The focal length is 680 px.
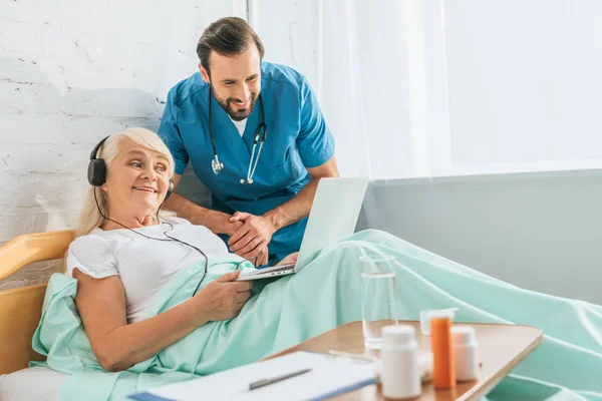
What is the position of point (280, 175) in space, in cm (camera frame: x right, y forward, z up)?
(-7, 229, 8)

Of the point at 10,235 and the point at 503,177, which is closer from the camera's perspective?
the point at 10,235

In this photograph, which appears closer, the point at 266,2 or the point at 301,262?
the point at 301,262

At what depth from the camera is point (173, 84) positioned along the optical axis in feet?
7.75

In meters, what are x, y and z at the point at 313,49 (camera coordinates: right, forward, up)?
(0.05, 2.78, 0.62)

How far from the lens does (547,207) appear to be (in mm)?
2232

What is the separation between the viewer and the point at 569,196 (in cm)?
218

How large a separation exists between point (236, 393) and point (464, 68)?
1981mm

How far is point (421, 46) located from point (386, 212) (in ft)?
2.09

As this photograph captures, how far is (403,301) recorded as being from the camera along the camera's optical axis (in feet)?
4.38

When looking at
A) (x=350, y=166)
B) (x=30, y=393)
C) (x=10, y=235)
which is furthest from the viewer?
(x=350, y=166)

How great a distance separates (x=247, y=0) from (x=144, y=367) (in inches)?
68.3

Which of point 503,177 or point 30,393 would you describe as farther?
point 503,177

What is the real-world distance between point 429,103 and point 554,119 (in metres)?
0.43

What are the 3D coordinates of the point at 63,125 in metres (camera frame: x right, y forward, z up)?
(-0.68, 1.95, 0.22)

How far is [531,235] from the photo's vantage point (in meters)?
2.28

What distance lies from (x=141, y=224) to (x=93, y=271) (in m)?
0.32

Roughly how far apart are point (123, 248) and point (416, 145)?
1.23 metres

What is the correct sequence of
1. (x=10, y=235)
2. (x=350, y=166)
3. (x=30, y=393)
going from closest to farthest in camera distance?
1. (x=30, y=393)
2. (x=10, y=235)
3. (x=350, y=166)

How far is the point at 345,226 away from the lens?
1541mm

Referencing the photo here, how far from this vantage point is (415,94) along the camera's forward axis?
2492 millimetres

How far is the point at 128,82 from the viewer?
85.1 inches

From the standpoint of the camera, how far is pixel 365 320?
1005mm
